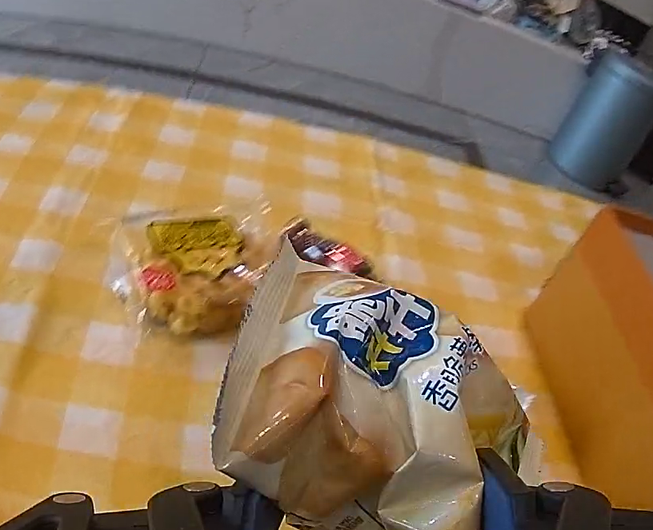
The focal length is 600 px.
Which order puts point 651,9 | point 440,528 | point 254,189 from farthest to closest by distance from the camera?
point 651,9, point 254,189, point 440,528

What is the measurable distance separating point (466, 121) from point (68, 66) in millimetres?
1117

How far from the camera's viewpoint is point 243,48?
1597 millimetres

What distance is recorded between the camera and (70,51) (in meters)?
1.379

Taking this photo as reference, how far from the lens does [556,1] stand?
1.641m

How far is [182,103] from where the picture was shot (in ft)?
1.710

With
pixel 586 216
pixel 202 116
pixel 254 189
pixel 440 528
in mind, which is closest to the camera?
pixel 440 528

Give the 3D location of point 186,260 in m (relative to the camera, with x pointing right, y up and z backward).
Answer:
(-0.080, 0.004, -0.339)

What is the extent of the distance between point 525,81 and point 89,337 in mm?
1654

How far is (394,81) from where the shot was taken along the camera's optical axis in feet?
5.532

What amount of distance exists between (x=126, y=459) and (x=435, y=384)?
19.9 centimetres

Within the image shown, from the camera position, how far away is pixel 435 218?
0.501m

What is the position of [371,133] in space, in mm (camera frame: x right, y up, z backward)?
(108, 326, -1463)

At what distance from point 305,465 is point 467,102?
69.14 inches

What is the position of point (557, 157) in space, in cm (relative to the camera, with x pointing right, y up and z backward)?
(68.9, 33.5, -170.5)

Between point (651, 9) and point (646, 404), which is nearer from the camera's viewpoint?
point (646, 404)

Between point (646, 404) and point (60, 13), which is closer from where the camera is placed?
point (646, 404)

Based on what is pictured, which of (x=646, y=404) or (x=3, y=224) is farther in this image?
(x=3, y=224)

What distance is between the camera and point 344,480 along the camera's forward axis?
0.114m

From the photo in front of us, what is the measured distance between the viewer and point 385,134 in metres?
1.484

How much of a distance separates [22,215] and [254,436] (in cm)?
32.6

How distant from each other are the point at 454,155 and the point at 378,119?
21.8 cm

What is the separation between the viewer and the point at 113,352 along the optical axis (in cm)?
31.2
